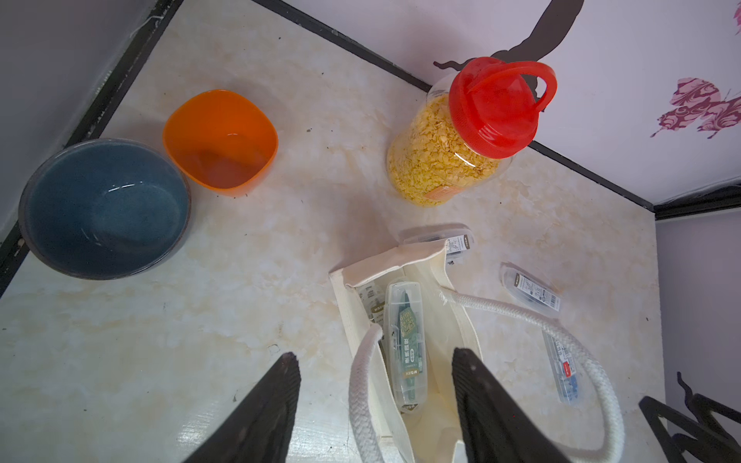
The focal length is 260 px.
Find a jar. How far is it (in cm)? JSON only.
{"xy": [474, 122], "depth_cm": 27.2}
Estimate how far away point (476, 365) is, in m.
0.086
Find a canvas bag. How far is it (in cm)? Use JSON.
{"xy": [428, 438], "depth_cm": 28.2}
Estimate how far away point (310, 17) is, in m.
0.466
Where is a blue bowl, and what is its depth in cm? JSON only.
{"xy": [104, 211], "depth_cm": 31.0}
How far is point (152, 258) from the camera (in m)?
0.305
